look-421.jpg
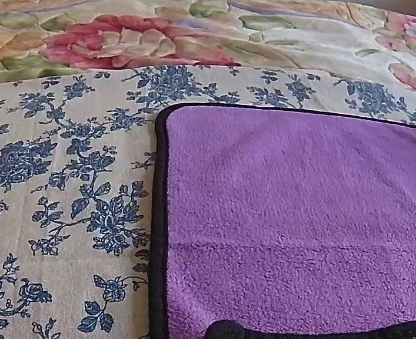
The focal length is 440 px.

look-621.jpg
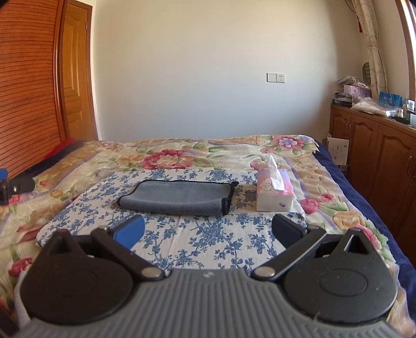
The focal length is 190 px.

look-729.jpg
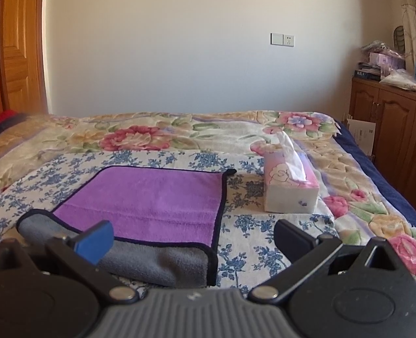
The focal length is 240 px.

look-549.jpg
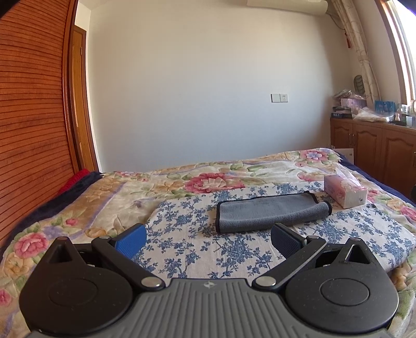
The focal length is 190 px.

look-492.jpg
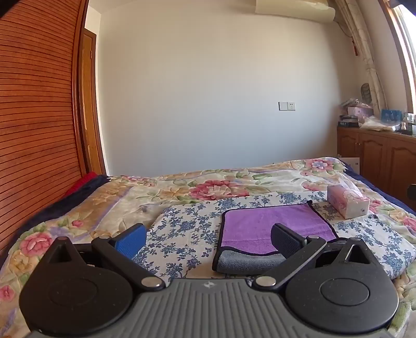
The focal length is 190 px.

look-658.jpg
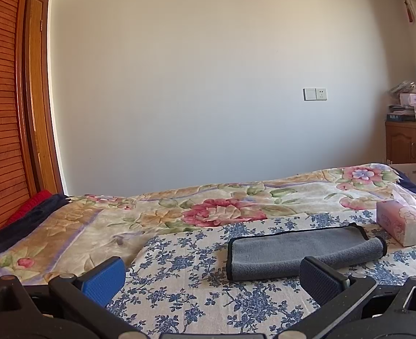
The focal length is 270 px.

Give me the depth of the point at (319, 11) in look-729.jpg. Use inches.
47.4
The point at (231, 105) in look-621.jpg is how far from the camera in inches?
60.1
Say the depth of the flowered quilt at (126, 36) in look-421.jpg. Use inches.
21.9
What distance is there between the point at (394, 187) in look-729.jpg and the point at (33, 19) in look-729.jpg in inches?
98.7
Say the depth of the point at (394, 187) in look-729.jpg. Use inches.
37.5
